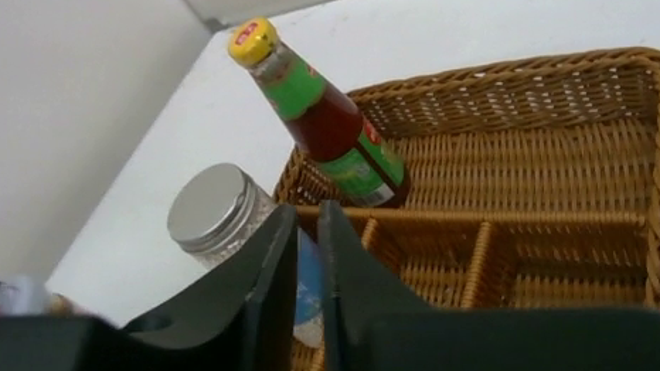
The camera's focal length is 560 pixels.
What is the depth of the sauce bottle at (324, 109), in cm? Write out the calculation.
True size ≈ 4.7 cm
Opposite edges: (294, 138), (343, 93)
Size in the image = √((343 - 294)² + (138 - 93)²) = 67 px
Depth = focal length × true size / size in the image = 560 × 4.7 / 67 = 39.3 cm
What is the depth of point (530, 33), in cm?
50.5
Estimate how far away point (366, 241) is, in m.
0.38
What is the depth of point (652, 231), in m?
0.28
